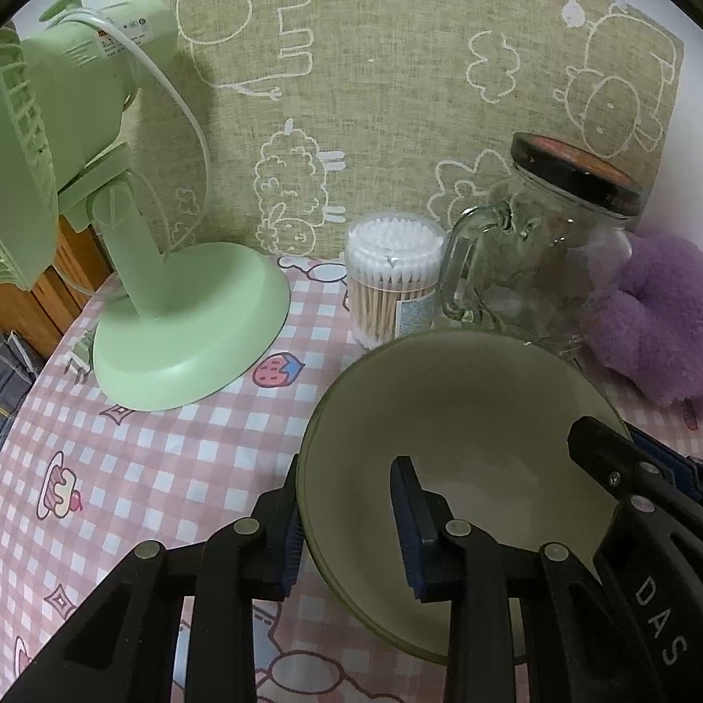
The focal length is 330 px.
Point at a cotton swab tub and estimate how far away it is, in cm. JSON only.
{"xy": [392, 250], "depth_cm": 16.0}
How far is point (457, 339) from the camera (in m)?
0.129
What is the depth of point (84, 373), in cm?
20.8
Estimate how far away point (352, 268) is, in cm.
17.0
